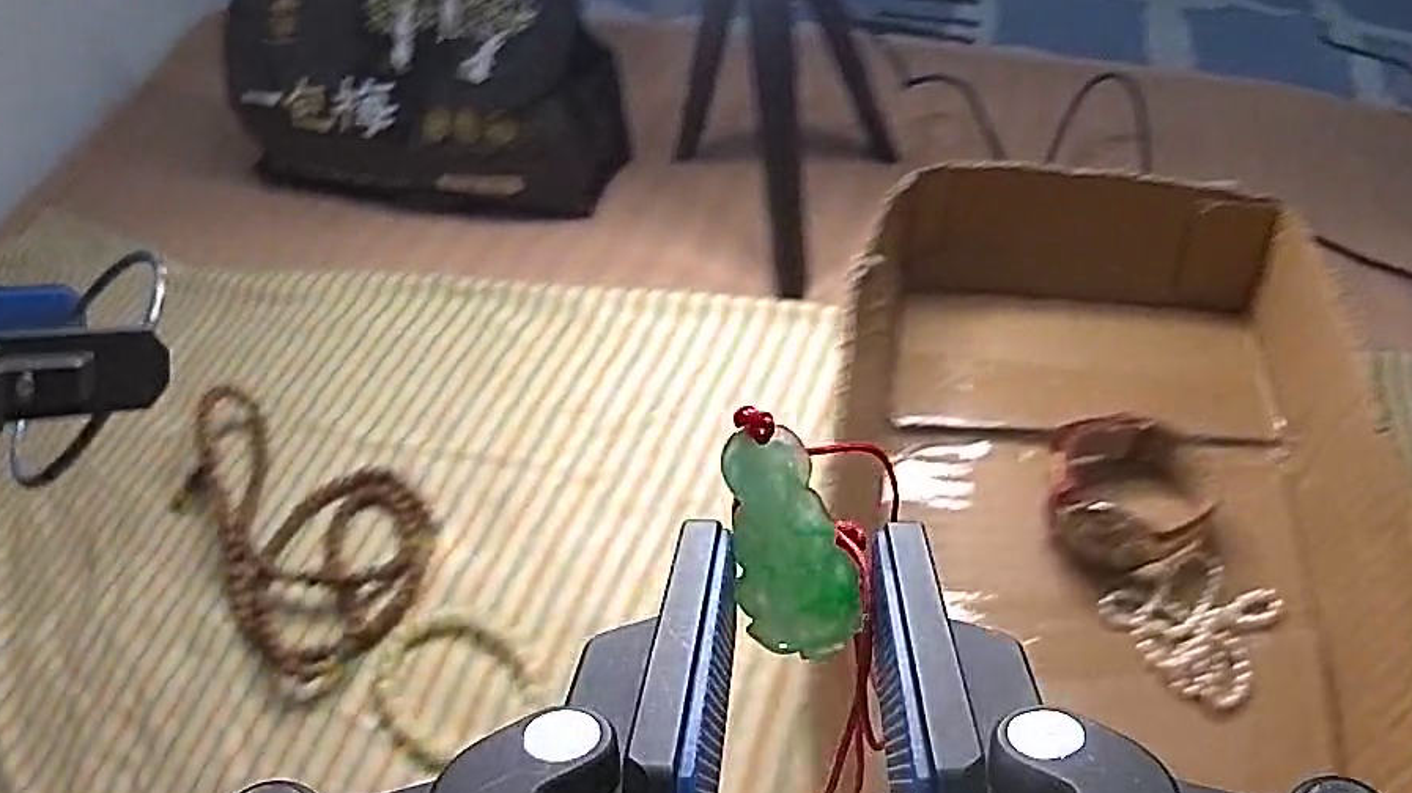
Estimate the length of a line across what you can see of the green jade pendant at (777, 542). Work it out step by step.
True size: about 1.3 cm
Edge pixels: (735, 548), (835, 535)
Apparent size = sqrt((835 - 735)^2 + (548 - 535)^2) = 101 px
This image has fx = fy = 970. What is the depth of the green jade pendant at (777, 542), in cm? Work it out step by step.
Depth = focal length * true size / apparent size = 970 * 1.3 / 101 = 12.5 cm
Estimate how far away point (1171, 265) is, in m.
0.388
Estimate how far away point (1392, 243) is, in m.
0.440
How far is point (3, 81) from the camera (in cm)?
49.6
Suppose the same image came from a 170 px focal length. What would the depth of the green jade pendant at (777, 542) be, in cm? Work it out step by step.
Depth = focal length * true size / apparent size = 170 * 1.3 / 101 = 2.2 cm
